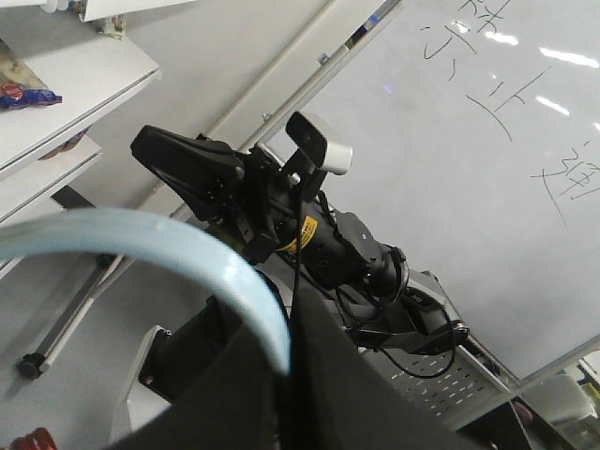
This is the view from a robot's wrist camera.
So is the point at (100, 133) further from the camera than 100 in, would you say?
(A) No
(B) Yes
A
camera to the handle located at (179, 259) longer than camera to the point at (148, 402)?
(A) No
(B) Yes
A
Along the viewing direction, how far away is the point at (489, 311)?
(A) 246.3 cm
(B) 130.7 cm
B
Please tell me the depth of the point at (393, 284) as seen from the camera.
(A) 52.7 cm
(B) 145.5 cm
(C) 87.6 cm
A
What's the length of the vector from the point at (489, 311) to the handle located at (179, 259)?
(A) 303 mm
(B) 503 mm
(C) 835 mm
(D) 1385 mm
D
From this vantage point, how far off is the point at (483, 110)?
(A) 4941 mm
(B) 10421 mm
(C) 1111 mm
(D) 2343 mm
C
